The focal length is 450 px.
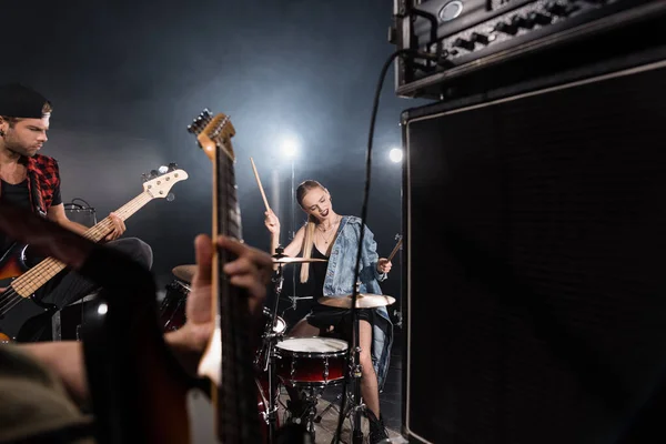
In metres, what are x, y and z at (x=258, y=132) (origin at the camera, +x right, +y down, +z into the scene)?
(-0.95, -1.13, 5.67)

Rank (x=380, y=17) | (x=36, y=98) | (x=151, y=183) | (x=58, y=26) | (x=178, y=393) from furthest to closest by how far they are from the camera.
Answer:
1. (x=380, y=17)
2. (x=58, y=26)
3. (x=151, y=183)
4. (x=36, y=98)
5. (x=178, y=393)

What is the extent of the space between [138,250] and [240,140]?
299 centimetres

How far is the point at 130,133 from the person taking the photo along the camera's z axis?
4938 mm

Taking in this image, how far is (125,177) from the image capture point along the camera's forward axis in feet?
16.1

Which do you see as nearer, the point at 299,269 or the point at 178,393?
the point at 178,393

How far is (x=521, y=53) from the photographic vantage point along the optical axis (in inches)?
29.0

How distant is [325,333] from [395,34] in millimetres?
2439

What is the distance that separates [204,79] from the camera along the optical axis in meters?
5.35

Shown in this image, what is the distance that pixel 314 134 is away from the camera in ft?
19.4

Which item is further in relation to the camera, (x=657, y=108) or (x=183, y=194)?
(x=183, y=194)

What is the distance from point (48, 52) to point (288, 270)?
11.5 ft

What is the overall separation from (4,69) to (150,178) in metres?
2.00

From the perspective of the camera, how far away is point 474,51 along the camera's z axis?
82 cm

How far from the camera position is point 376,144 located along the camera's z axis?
19.1 ft

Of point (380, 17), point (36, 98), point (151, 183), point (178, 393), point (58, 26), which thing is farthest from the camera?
point (380, 17)

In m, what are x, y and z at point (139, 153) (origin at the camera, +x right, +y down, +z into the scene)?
(-2.16, -0.76, 4.98)

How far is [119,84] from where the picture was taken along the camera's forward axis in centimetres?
491

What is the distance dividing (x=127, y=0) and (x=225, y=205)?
209 inches

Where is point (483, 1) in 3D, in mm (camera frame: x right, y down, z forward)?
(268, -392, 796)

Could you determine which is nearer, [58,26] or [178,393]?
[178,393]

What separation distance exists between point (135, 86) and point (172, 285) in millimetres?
2939

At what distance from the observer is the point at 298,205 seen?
233 inches
